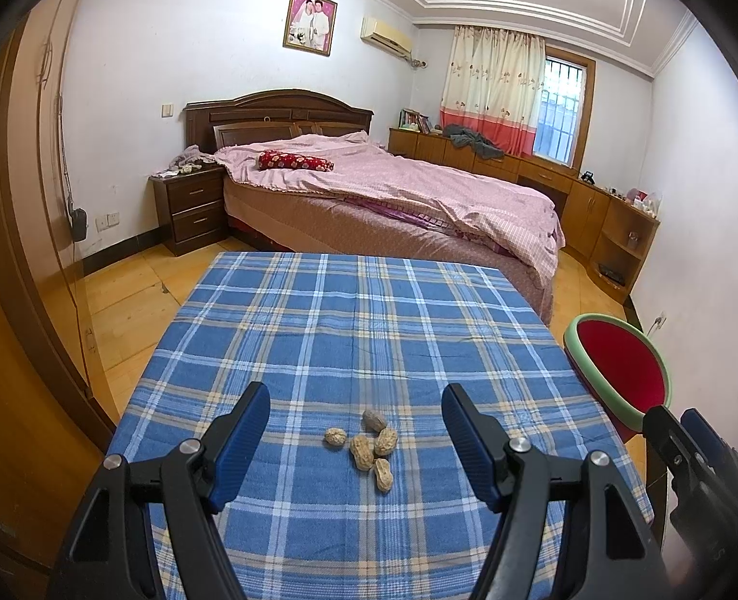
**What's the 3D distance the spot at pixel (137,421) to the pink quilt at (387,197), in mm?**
1114 millimetres

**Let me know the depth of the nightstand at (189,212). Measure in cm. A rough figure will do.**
154 centimetres

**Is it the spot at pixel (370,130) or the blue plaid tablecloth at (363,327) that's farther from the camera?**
the spot at pixel (370,130)

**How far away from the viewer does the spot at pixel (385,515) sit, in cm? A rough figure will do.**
18 centimetres

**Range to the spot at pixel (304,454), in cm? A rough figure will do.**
22 centimetres

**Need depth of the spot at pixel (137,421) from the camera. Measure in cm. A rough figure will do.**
21 centimetres

